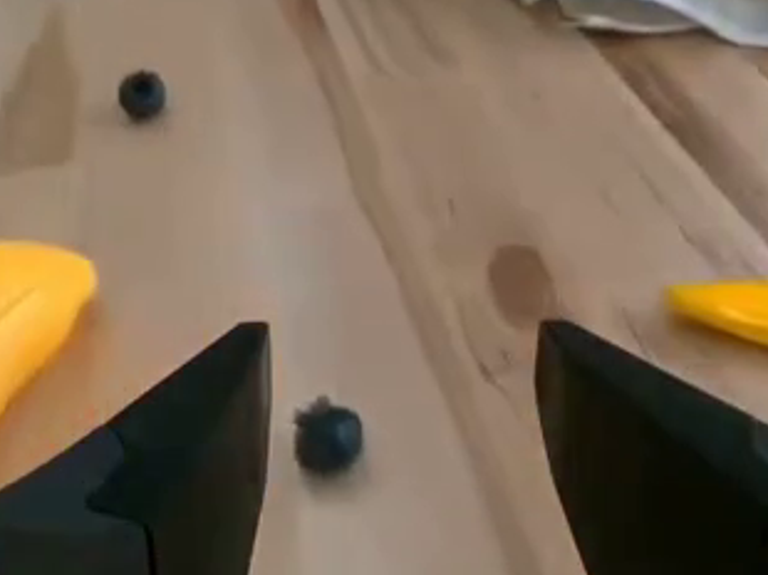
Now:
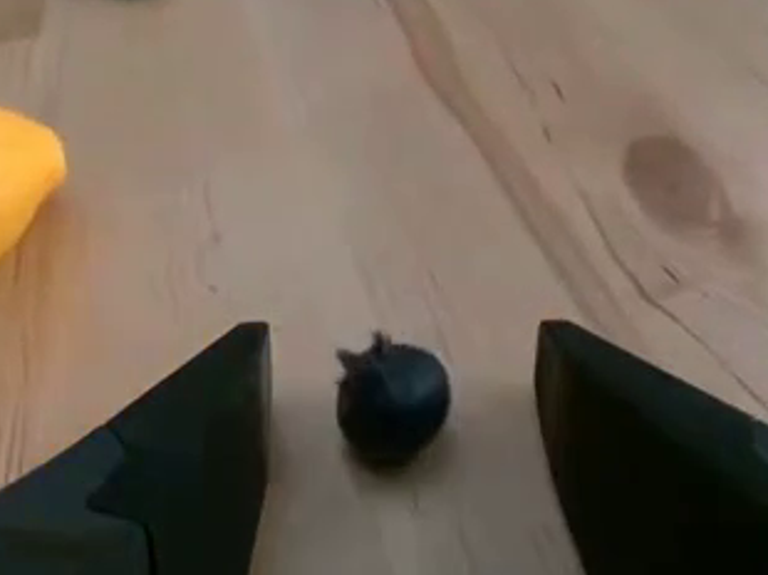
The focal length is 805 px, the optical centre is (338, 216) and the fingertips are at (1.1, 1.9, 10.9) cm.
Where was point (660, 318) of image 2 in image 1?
[493, 392]
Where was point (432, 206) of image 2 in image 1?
[352, 307]
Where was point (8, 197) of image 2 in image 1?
[59, 313]
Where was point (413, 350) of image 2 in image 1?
[343, 410]
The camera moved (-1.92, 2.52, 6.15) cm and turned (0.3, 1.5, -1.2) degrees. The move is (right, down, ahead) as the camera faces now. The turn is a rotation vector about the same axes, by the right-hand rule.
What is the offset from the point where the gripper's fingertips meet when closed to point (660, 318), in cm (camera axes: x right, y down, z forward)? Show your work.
Match in image 1: (493, 392)
Lens distortion: small
With the camera's turn undone = (493, 392) rotated by (-0.3, -1.5, 1.2) degrees = (468, 399)
Parallax in x = 468 - 660 = -192 px
Pixels from centre = 468 - 338 = 130 px
Depth = (focal length · move right - pixels from centre · move ahead) / parallax = (805 · (-1.92) - 130 · 6.15) / (-192) = (-1545.6 - 799.5) / (-192) = -2345.1 / (-192) = 12.2 cm
Right of the camera = (x - centre x) · depth / focal length = (660 - 338) · 12.2 / 805 = 4.9 cm
Down from the camera = (y - centre y) · depth / focal length = (318 - 216) · 12.2 / 805 = 1.5 cm
From the fingertips = (right, down, depth) - fingertips = (4.9, 1.5, 12.2) - (1.1, 1.9, 10.9) = (3.8, -0.4, 1.3) cm
Between the fingers? maybe
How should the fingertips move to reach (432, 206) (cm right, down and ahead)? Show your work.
Match in image 1: (352, 307)
Lens distortion: small
With the camera's turn undone = (352, 307) rotated by (-0.3, -1.5, 1.2) degrees = (329, 311)
Parallax in y = 311 - 206 = 105 px
Pixels from centre = 311 - 216 = 95 px
Depth = (focal length · move down - pixels from centre · move ahead) / parallax = (805 · 2.52 - 95 · 6.15) / 105 = (2028.6 - 584.25) / 105 = 1444.35 / 105 = 13.8 cm
Right of the camera = (x - centre x) · depth / focal length = (432 - 338) · 13.8 / 805 = 1.6 cm
Down from the camera = (y - centre y) · depth / focal length = (206 - 216) · 13.8 / 805 = -0.2 cm
From the fingertips = (right, down, depth) - fingertips = (1.6, -0.2, 13.8) - (1.1, 1.9, 10.9) = (0.5, -2.1, 2.9) cm
Between the fingers? no
